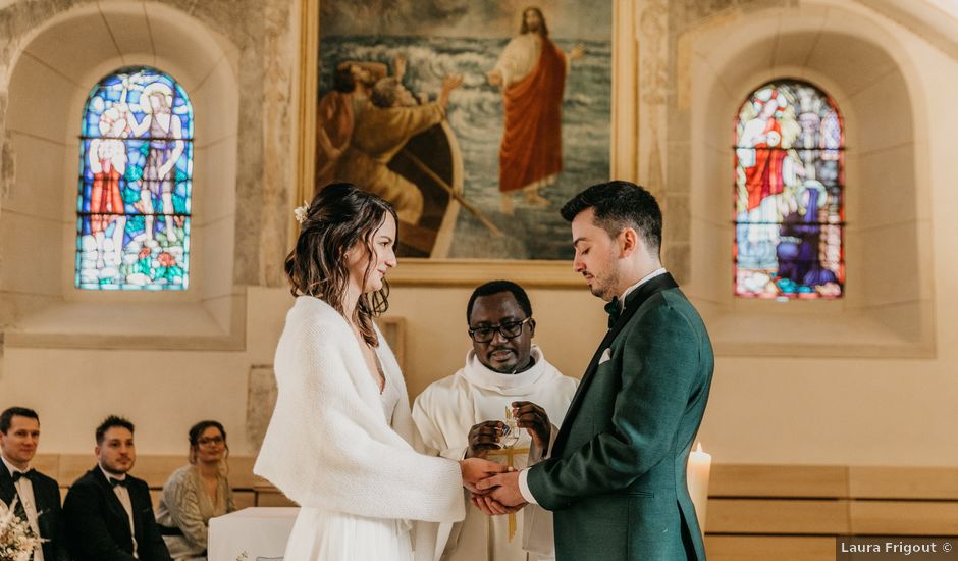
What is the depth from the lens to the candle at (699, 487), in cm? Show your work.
Edges: (709, 453), (701, 530)
Real size across the view ≈ 28.0 cm
Size in pixels = √((709 - 701)² + (530 - 453)²) = 77 px
Focal length ≈ 1060 px
Distance = focal length × real size / size in pixels = 1060 × 28.0 / 77 = 385.5 cm
